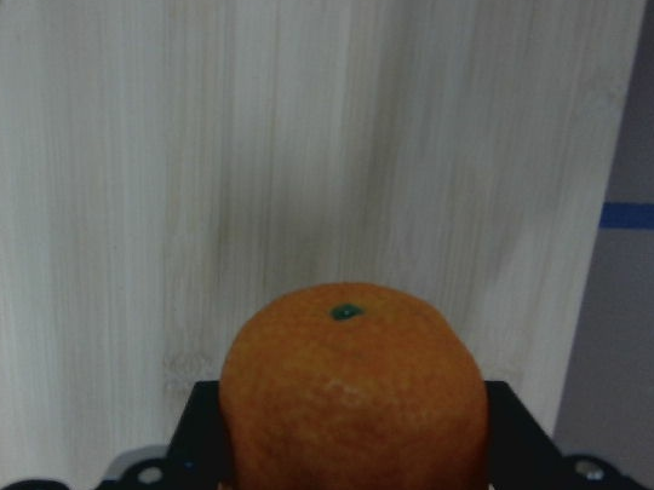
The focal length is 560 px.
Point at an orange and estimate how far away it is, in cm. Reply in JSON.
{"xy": [353, 392], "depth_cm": 12.4}
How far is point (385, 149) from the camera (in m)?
0.189
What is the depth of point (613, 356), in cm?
23.3
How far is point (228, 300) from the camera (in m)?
0.201
